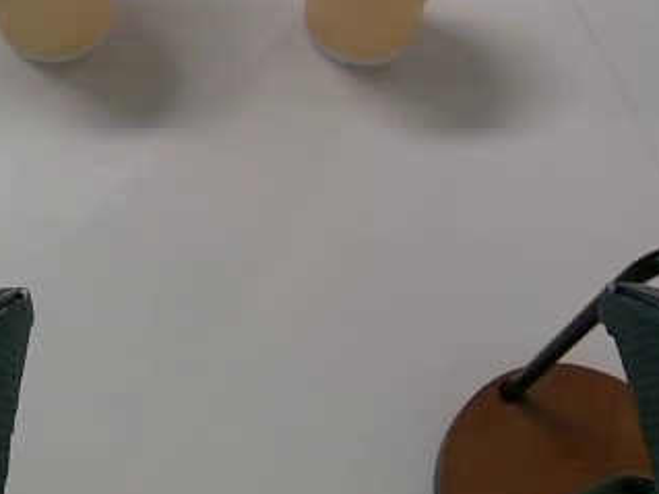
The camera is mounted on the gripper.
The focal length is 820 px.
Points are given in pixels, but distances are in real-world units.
How far is the spot at (184, 129) away from the spot at (490, 67)? Roughly is fine. Write numbers in words.
sixteen centimetres
The spot at (312, 195) and the spot at (618, 73): distance? Roughly is fine. Write numbers in words.
eighteen centimetres
Compute the depth of the spot at (197, 486) in camera coordinates. Roughly is fine. Write numbers in words.
twenty-nine centimetres
